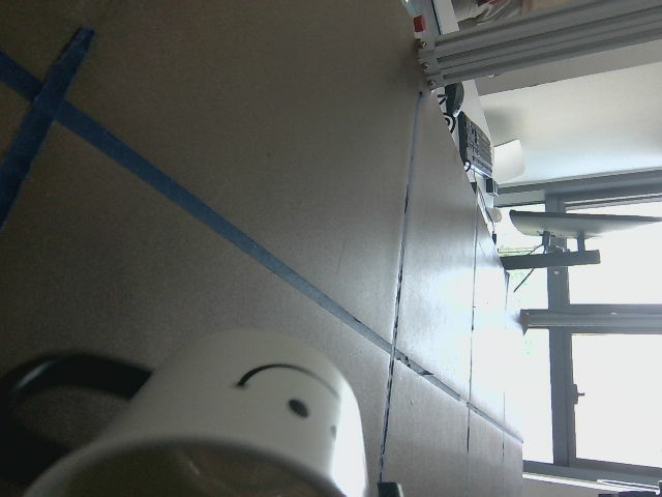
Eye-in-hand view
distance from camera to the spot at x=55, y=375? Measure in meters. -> 0.183
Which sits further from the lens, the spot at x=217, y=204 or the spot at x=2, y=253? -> spot at x=217, y=204
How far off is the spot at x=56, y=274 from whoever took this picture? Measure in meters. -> 0.185
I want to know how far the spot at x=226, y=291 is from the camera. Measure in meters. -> 0.273
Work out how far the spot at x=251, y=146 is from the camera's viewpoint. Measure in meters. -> 0.301
